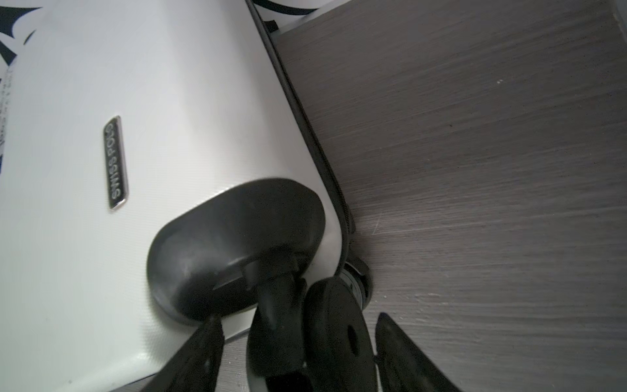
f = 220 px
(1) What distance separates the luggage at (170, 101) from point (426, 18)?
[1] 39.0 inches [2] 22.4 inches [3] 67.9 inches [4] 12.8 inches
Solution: 4
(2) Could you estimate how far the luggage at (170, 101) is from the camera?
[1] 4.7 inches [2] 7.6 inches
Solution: 1
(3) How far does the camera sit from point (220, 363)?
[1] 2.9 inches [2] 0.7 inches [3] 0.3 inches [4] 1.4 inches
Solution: 1
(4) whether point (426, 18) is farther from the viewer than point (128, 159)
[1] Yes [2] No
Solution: 1
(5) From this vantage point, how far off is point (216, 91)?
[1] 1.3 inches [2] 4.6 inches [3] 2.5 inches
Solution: 2
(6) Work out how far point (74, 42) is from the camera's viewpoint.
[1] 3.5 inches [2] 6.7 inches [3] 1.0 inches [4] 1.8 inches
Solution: 2
